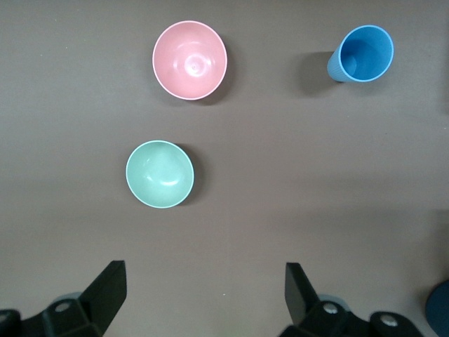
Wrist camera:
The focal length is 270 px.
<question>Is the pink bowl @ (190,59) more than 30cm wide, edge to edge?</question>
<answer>no</answer>
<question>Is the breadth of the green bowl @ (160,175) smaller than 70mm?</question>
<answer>no</answer>
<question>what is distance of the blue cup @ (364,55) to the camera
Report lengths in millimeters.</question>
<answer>482</answer>
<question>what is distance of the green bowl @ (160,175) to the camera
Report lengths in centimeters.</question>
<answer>58.3</answer>
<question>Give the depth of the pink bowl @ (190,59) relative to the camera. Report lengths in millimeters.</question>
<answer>524</answer>
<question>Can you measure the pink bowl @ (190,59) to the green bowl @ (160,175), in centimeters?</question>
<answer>24.4</answer>
